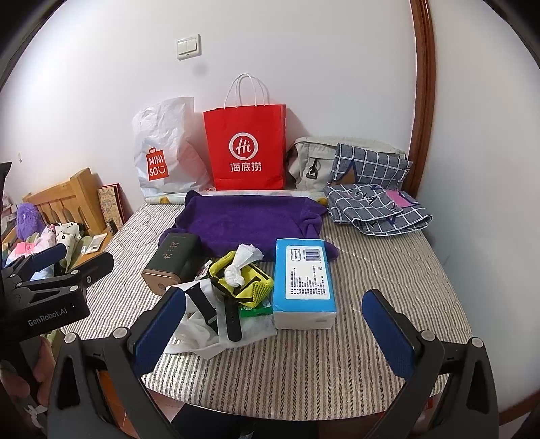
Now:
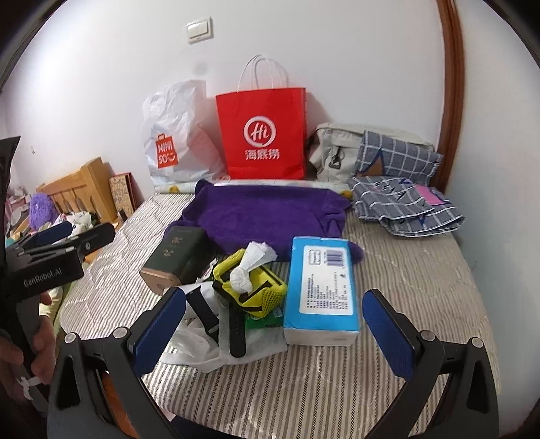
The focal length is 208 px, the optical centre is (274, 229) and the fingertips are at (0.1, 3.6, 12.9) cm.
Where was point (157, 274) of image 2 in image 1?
[158, 274]
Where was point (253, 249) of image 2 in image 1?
[242, 250]
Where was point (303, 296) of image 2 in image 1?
[287, 286]
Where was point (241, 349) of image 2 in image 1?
[238, 335]
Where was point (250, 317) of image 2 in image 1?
[243, 308]
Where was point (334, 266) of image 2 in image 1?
[312, 261]
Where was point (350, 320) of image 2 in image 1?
[329, 303]
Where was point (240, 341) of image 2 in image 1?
[236, 328]
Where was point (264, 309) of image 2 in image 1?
[255, 300]
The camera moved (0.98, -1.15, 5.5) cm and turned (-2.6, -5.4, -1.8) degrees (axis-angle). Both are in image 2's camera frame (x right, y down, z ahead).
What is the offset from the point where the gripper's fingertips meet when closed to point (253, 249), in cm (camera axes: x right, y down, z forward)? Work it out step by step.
Match in image 1: (242, 250)
Lens distortion: small
Without the rotation = (242, 250) rotated by (2.6, 5.4, 1.8) degrees = (261, 240)
Disparity in y = 240 - 249 = -9 px, too small to triangulate
Depth by eye ≈ 30.9 cm
Right of the camera = (x - centre x) * depth / focal length = (253 - 274) * 30.9 / 208 = -3.1 cm
Down from the camera = (y - centre y) * depth / focal length = (249 - 229) * 30.9 / 208 = 3.0 cm
From the fingertips = (right, down, depth) - fingertips = (-3.1, 3.0, 30.9) - (0.1, 3.6, 12.9) = (-3.2, -0.6, 18.0) cm
Between the fingers? no
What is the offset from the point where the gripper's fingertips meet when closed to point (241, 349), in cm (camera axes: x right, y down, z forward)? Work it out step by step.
Match in image 1: (238, 335)
Lens distortion: too large to triangulate
Depth by eye ≈ 22.6 cm
Right of the camera ≈ -4.1 cm
Down from the camera ≈ 15.0 cm
From the fingertips = (right, down, depth) - fingertips = (-4.1, 15.0, 22.6) - (0.1, 3.6, 12.9) = (-4.2, 11.4, 9.7) cm
Between the fingers? no
